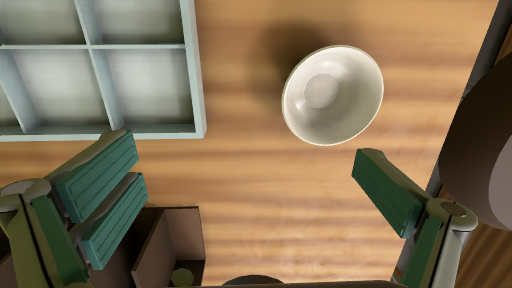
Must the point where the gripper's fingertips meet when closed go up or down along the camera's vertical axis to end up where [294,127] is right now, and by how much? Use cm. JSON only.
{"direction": "up", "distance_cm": 2.8}

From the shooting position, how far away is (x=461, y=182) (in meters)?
0.394

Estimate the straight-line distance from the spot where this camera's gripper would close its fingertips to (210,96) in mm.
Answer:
158

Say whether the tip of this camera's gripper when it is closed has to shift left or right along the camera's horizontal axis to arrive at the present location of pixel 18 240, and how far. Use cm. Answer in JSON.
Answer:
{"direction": "left", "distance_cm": 5.9}

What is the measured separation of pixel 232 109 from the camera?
0.902 feet

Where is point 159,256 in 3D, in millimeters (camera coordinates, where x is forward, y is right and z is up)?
(309, -129, -150)

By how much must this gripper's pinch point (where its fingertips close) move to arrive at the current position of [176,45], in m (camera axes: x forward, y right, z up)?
(0.086, -0.071, 0.104)

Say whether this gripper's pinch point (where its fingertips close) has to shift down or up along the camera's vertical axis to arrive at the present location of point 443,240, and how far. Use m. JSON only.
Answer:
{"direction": "down", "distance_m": 0.019}

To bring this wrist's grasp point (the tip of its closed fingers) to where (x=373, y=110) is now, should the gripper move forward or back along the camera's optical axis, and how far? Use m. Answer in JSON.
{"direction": "forward", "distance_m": 0.103}

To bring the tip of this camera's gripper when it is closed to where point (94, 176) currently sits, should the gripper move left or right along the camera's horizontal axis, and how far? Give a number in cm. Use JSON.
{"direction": "left", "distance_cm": 6.0}

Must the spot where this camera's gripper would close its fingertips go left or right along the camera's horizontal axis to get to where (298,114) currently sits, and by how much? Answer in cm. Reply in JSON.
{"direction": "right", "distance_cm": 5.2}

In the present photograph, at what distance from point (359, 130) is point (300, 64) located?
9.5 cm

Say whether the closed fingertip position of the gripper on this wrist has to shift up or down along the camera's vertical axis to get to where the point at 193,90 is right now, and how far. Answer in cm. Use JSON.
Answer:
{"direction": "up", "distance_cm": 6.5}

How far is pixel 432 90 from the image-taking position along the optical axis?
27.3cm

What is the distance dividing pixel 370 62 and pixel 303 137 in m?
0.093

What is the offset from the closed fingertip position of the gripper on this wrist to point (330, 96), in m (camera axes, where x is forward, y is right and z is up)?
(0.133, 0.089, 0.066)

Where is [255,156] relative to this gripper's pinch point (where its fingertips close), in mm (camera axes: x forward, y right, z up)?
(172, 3, -5)

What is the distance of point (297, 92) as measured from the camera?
0.257 meters

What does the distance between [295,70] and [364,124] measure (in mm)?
94

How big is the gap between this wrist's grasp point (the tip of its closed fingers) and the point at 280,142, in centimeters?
16.8
